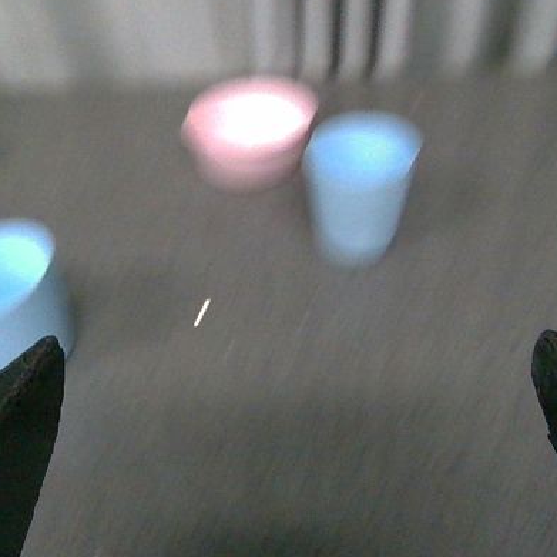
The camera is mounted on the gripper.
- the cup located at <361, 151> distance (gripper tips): 13.7 inches
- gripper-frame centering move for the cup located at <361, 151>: right by 3.0 inches; down by 3.9 inches
